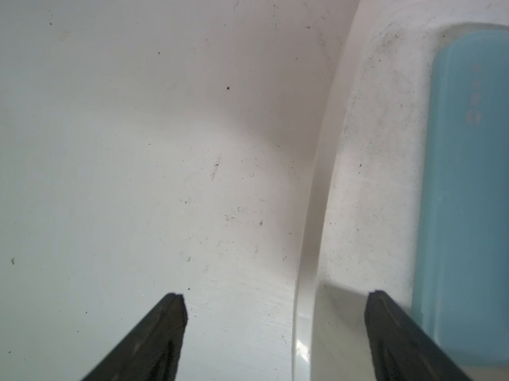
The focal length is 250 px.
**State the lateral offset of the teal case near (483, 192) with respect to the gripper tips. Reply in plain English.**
Roughly 14.2 cm right.

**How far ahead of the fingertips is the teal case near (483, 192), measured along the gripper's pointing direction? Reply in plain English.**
About 8.5 cm along the axis.

